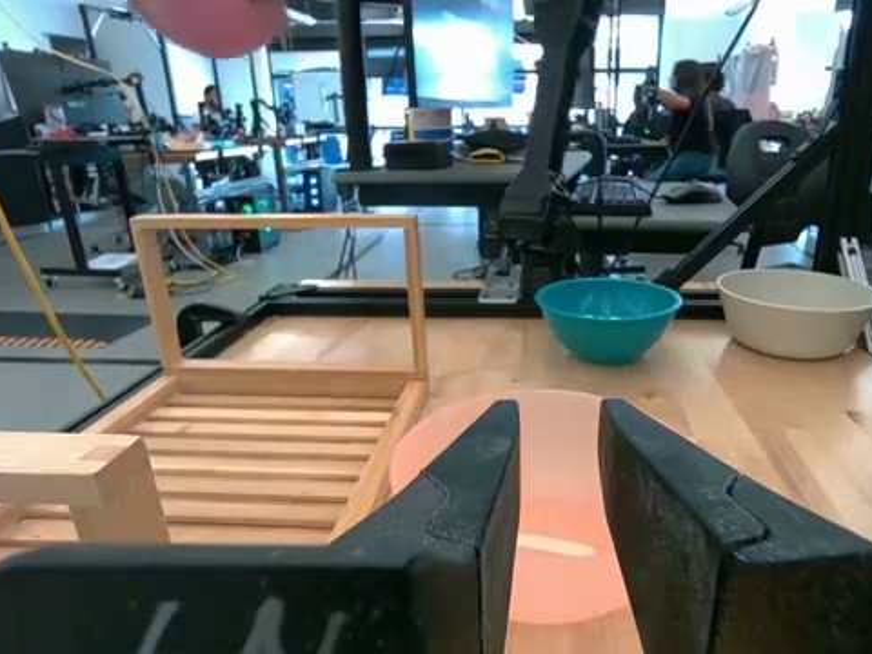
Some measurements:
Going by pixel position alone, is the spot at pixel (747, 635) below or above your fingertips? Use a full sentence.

The spot at pixel (747, 635) appears below the fingertips in the image.

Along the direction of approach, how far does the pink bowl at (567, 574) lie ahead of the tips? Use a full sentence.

Along the tool axis, the pink bowl at (567, 574) sits beyond the tool tip by 6.5 in.

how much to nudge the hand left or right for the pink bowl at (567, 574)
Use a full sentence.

The left/right gap between the gripper fingers and the pink bowl at (567, 574) measures 0.8 in to the right.

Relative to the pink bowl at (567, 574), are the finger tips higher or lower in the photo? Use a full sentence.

The finger tips are higher in the photo.

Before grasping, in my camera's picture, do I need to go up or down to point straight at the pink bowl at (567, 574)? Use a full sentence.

Going by the hand-eye camera, the hand must shift toward the pink bowl at (567, 574) down.

